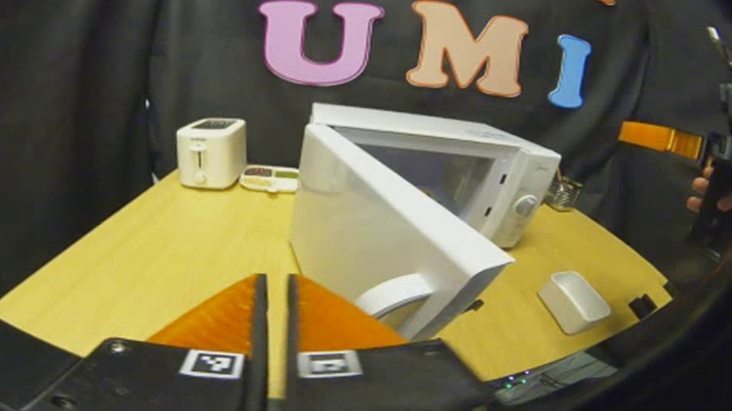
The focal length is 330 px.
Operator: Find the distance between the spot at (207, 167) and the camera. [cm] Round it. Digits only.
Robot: 61
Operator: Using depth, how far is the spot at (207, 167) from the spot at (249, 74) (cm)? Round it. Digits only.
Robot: 33
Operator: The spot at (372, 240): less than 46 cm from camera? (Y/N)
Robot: Y
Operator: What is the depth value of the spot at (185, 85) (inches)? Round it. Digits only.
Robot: 28
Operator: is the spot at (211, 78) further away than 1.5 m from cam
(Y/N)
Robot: N
